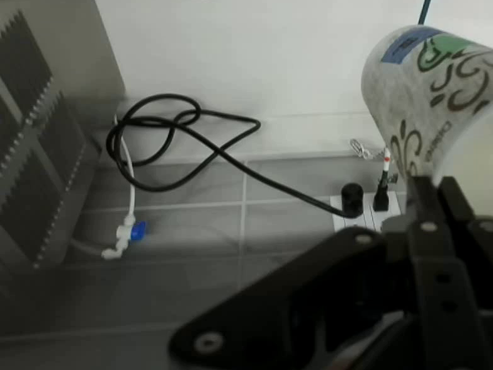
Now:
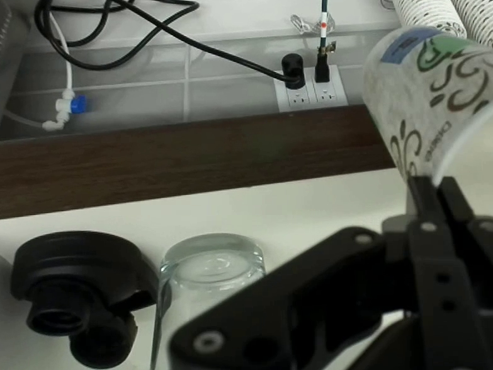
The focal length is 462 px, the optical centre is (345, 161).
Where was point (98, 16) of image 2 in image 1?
[165, 132]
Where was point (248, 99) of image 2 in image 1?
[305, 227]
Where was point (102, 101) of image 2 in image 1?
[161, 223]
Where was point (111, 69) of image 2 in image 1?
[171, 190]
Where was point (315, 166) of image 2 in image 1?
out of view
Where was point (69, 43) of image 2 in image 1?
[135, 163]
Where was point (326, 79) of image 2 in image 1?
[385, 208]
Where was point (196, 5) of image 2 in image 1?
[258, 126]
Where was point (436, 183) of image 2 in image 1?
on the gripper
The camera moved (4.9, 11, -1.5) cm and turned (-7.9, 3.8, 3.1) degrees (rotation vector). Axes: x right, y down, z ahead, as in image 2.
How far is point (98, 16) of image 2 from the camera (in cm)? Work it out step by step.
Same point in image 1: (165, 132)
Lens distortion: small
Without the rotation = (165, 132) rotated by (7.9, -3.8, -3.1) degrees = (122, 76)
Shift in y = 76 - 16 = 60 px
Pixels from centre = 76 - 161 = -85 px
Depth = (focal length · move down - pixels from centre · move ahead) / shift = (462 · 11 - (-85) · (-1.5)) / 60 = (5082 - 127.5) / 60 = 4954.5 / 60 = 82.6 cm
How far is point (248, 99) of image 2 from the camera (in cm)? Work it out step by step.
Same point in image 1: (305, 227)
Lens distortion: small
Without the rotation = (305, 227) rotated by (7.9, -3.8, -3.1) degrees = (276, 166)
Shift in y = 166 - 99 = 67 px
Pixels from centre = 166 - 161 = 5 px
Depth = (focal length · move down - pixels from centre · move ahead) / shift = (462 · 11 - 5 · (-1.5)) / 67 = (5082 - (-7.5)) / 67 = 5089.5 / 67 = 76.0 cm
